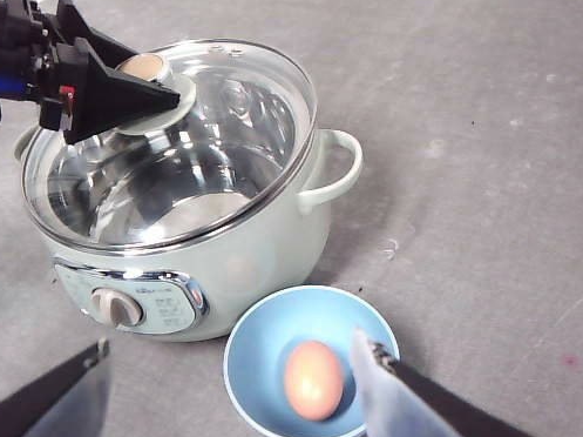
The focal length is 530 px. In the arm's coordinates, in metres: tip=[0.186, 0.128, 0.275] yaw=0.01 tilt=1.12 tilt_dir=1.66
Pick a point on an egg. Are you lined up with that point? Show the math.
Egg: pixel (314, 380)
Going straight down, the gripper lands: below the picture
Offset right in the picture ≈ 0.020 m
Offset up in the picture ≈ 0.111 m
Picture right, in the arm's axes = (cos(yaw), sin(yaw)) = (cos(0.01), sin(0.01)) = (1.000, 0.010)
Picture up, in the arm's axes = (-sin(yaw), cos(yaw)) = (-0.010, 1.000)
Move = offset right × picture right + offset up × picture up = 0.020 × (1.000, 0.010) + 0.111 × (-0.010, 1.000) = (0.019, 0.111) m
New position = tip + move = (0.186, 0.128) + (0.019, 0.111) = (0.205, 0.239) m
Distance to move = √(0.019² + 0.111²) = 0.113 m
Lined up (within 0.02 m)? 0.113 ≥ 0.02, so no
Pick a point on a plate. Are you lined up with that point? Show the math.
Plate: pixel (257, 341)
Going straight down, the gripper lands: below the picture
Offset right in the picture ≈ -0.020 m
Offset up in the picture ≈ 0.147 m
Picture right, in the arm's axes = (cos(yaw), sin(yaw)) = (cos(0.01), sin(0.01)) = (1.000, 0.010)
Picture up, in the arm's axes = (-sin(yaw), cos(yaw)) = (-0.010, 1.000)
Move = offset right × picture right + offset up × picture up = -0.020 × (1.000, 0.010) + 0.147 × (-0.010, 1.000) = (-0.021, 0.147) m
New position = tip + move = (0.186, 0.128) + (-0.021, 0.147) = (0.165, 0.275) m
Distance to move = √((-0.021)² + 0.147²) = 0.148 m
Lined up (within 0.02 m)? 0.148 ≥ 0.02, so no
